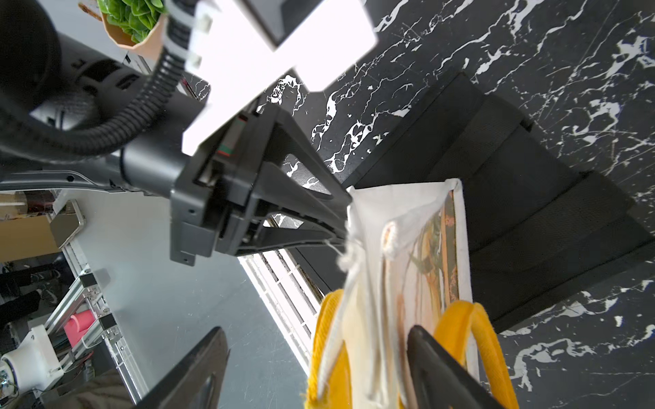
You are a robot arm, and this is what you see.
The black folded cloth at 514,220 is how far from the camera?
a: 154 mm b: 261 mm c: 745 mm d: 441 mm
b
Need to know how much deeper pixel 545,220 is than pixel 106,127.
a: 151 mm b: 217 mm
a
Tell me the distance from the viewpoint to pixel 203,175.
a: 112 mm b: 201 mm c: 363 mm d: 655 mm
a
